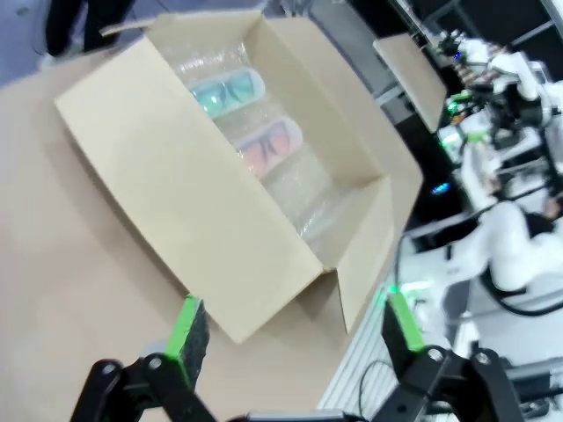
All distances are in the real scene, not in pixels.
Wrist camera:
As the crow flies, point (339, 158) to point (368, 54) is 316 centimetres.
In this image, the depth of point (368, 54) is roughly 310 centimetres.
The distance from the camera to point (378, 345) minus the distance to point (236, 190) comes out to 44 centimetres.
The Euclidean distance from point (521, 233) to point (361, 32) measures 345 centimetres.
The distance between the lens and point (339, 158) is 56 centimetres.
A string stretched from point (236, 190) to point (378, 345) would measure 65 centimetres.
